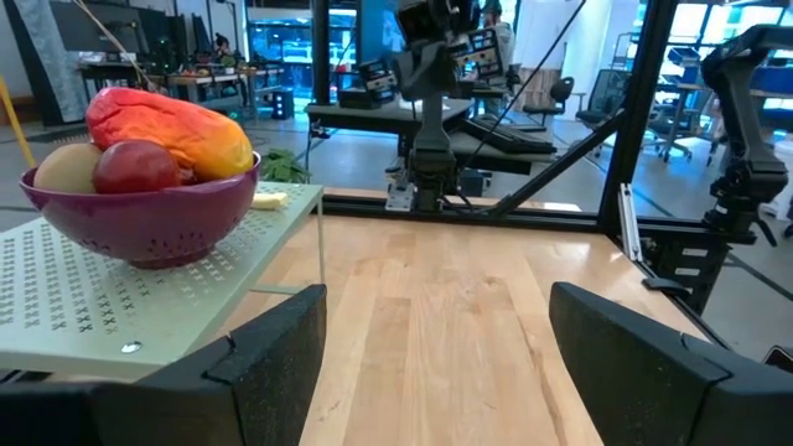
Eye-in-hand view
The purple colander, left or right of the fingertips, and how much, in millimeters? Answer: Looks like 153 mm left.
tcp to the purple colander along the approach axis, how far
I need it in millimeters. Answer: 129 mm along the approach axis.
